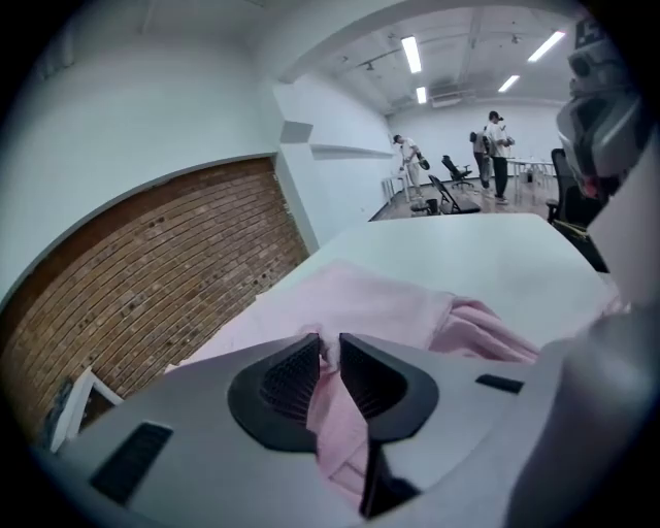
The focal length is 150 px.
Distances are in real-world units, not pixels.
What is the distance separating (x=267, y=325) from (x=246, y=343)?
41mm

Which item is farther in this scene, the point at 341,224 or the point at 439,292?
the point at 341,224

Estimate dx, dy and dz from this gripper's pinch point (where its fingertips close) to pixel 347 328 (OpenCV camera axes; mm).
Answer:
(12, 25, 59)

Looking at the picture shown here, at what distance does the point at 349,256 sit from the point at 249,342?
0.26 meters

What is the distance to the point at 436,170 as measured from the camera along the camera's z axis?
432.8 cm

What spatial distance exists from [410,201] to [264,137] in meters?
3.79

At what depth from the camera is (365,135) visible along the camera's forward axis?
287.0 cm

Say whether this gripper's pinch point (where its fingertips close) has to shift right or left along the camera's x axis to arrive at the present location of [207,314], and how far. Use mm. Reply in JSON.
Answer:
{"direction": "left", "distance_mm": 889}

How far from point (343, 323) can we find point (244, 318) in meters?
0.19

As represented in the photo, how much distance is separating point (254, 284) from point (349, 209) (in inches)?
73.70

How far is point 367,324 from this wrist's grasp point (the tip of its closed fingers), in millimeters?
67

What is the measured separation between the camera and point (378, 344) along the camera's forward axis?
0.264 feet

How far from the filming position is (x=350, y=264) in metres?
0.29

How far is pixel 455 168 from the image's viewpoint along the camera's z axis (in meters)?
3.33

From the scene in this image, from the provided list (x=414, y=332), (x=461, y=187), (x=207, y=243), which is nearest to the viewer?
(x=414, y=332)

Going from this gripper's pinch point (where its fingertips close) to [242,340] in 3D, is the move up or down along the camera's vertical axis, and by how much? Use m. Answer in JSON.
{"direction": "down", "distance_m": 0.070}

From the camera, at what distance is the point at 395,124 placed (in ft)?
13.91

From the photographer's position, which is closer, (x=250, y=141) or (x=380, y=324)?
(x=380, y=324)

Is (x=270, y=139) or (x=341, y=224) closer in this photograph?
(x=270, y=139)

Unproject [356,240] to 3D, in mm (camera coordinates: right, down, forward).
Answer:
(74, -55, 426)

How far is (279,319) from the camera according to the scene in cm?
22.3

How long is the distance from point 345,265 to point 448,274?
172 millimetres

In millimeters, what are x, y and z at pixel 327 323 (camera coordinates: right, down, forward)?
(-3, 79, 186)

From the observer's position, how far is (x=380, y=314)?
0.561ft

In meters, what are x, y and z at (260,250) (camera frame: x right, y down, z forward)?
(-0.604, -0.090, 1.292)

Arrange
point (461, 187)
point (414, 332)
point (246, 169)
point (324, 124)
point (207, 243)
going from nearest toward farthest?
point (414, 332) < point (207, 243) < point (246, 169) < point (324, 124) < point (461, 187)

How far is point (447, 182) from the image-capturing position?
4304 mm
